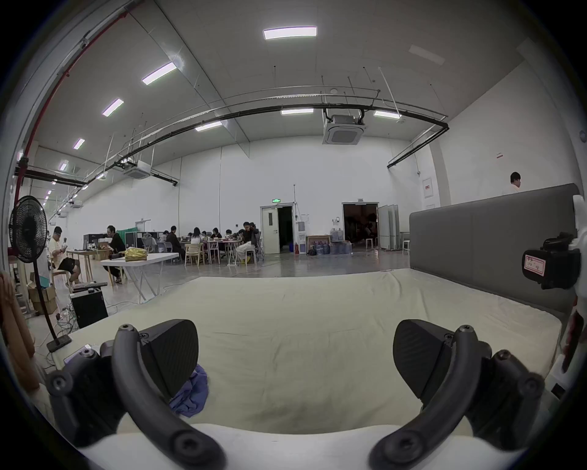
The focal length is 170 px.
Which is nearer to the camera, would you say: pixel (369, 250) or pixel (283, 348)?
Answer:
pixel (283, 348)
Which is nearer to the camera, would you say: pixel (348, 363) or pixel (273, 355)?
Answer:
pixel (348, 363)
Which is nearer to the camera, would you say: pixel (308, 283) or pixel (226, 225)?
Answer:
pixel (308, 283)
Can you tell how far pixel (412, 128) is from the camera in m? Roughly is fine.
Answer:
around 5.7 metres
